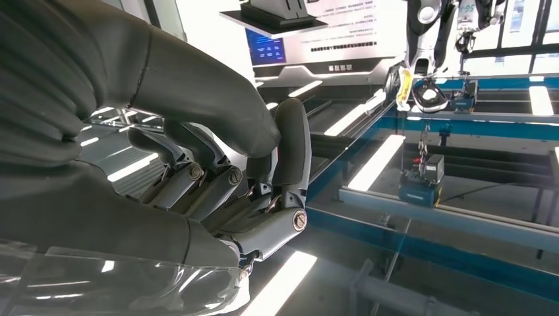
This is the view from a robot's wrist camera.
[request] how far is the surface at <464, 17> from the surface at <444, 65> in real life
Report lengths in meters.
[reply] 2.297 m
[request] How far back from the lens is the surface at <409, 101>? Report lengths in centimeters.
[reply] 208.7 cm
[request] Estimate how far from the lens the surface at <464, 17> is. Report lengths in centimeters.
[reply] 336.8 cm
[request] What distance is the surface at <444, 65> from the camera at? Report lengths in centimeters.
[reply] 175.8 cm
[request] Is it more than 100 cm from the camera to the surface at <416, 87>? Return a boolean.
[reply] true
